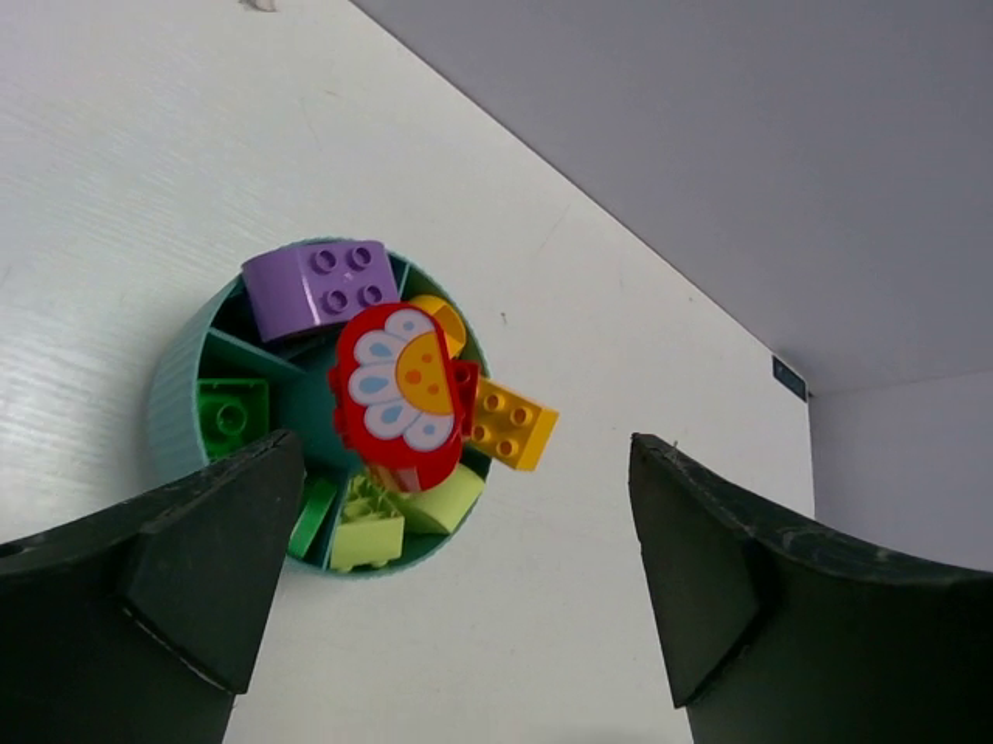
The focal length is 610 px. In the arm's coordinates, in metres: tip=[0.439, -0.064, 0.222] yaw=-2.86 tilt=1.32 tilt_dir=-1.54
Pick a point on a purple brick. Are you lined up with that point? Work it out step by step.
Purple brick: pixel (315, 285)
Where the gripper would land if lowered straight down: (177, 512)
Error right in the picture ≈ -0.001 m
Error up in the picture ≈ 0.074 m
Picture right, in the arm's axes = (cos(yaw), sin(yaw)) = (cos(-2.86), sin(-2.86)) = (-0.961, -0.278)
Picture up, in the arm's axes = (-sin(yaw), cos(yaw)) = (0.278, -0.961)
Move = error right * picture right + error up * picture up = -0.001 * (-0.961, -0.278) + 0.074 * (0.278, -0.961) = (0.022, -0.071) m
Target = tip + move = (0.439, -0.064) + (0.022, -0.071) = (0.461, -0.135) m
Distance to move = sqrt(0.022^2 + (-0.071)^2) = 0.074 m
Lined up (within 0.02 m)? 0.074 >= 0.02, so no
